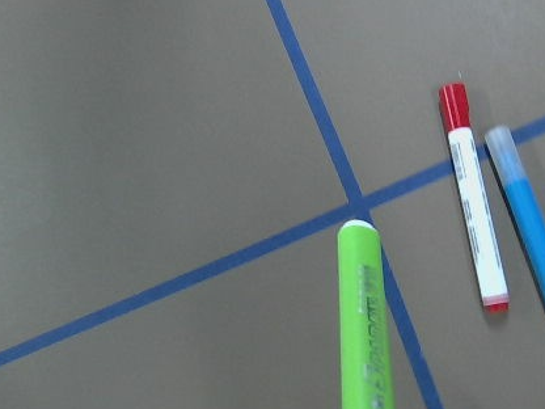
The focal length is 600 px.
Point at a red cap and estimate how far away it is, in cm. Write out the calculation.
Location: (451, 95)
Endpoints: (449, 84), (458, 126)
Apparent size = sqrt((458 - 449)^2 + (126 - 84)^2) = 43 px
True size ≈ 2.8 cm
Depth = focal length * true size / apparent size = 600 * 2.8 / 43 = 39.1 cm
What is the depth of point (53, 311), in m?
0.45
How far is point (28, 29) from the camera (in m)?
0.49
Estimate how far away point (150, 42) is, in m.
0.46
